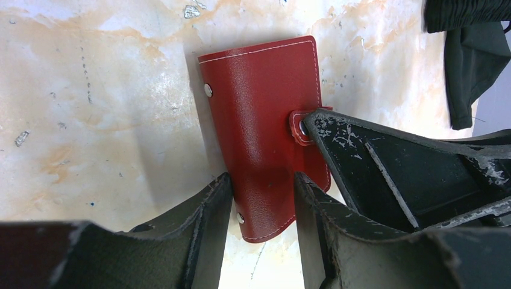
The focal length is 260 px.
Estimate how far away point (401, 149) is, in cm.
13.2
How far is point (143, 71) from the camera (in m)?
0.12
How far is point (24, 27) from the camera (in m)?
0.09
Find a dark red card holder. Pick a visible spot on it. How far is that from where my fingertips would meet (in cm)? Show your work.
Where the fingertips would meet: at (259, 178), depth ≈ 14.9 cm
Dark red card holder: at (261, 77), depth ≈ 13.3 cm
Ahead = object depth - fingertip depth = 13.3 - 14.9 = -1.6 cm
Right of the fingertips ≈ 0.1 cm
Down from the fingertips ≈ -5.3 cm
Straight-line distance = sqrt(ahead^2 + right^2 + down^2) = sqrt((-1.6)^2 + 0.1^2 + (-5.3)^2) = 5.5 cm
